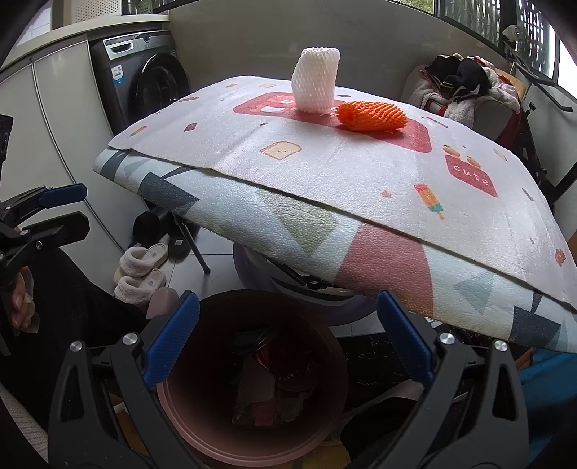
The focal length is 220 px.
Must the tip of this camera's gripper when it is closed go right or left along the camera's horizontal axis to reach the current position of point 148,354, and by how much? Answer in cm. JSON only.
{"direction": "left", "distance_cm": 5.2}

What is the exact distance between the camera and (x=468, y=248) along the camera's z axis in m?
0.16

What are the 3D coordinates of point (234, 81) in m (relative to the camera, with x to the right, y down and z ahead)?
(-0.175, -0.482, 0.585)

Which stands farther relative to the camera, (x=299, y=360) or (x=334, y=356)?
(x=299, y=360)

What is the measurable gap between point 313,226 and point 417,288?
0.10 meters

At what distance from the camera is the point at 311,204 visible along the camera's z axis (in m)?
0.20

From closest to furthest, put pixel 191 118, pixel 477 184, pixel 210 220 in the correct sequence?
pixel 210 220, pixel 477 184, pixel 191 118

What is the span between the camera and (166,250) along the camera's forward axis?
2.495ft

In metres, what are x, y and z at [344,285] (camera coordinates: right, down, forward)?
(0.043, 0.042, 0.164)

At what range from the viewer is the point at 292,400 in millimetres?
293

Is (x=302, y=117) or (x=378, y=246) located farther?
(x=302, y=117)

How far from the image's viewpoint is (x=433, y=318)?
137mm

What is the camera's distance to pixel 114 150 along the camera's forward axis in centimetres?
33.4

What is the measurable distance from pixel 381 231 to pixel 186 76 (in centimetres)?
127.8

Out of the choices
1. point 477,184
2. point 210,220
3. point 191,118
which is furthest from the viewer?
point 191,118

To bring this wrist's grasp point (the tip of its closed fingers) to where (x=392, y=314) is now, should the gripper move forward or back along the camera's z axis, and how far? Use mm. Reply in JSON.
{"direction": "back", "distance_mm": 38}

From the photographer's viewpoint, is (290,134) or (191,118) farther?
(191,118)

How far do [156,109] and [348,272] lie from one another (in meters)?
1.21

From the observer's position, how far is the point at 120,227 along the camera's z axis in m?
0.71

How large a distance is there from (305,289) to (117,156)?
516 mm

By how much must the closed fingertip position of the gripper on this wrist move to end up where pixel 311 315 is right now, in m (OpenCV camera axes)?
(0.031, 0.080, 0.161)

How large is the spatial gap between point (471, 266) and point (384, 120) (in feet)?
0.83

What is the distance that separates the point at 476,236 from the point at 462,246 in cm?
3.3

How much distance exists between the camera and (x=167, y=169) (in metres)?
0.26

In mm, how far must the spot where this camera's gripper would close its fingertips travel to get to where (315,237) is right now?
64

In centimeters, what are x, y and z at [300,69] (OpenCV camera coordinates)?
(2.0, -26.8, 29.7)

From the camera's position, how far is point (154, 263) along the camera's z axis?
70.9 centimetres
